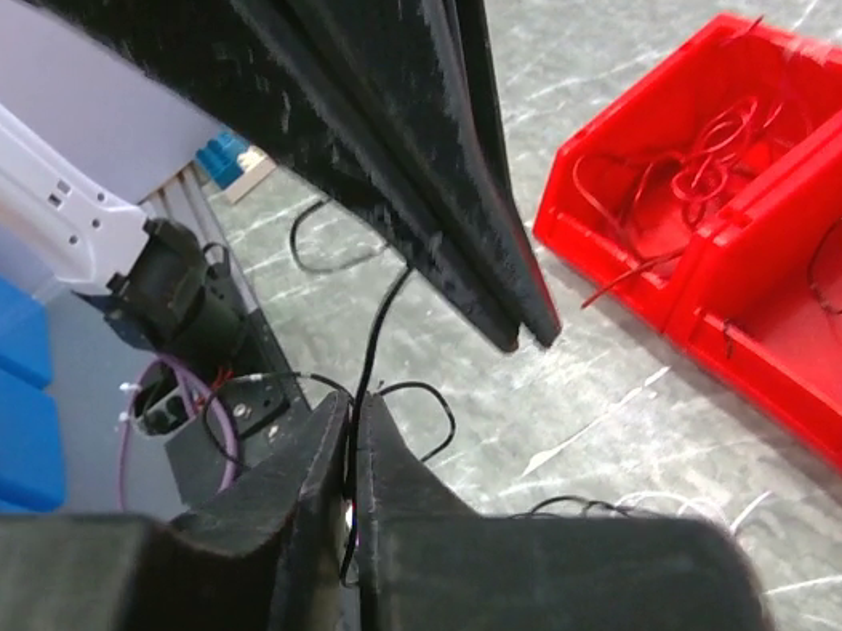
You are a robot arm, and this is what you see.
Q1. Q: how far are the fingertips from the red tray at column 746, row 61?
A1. 39.2 cm

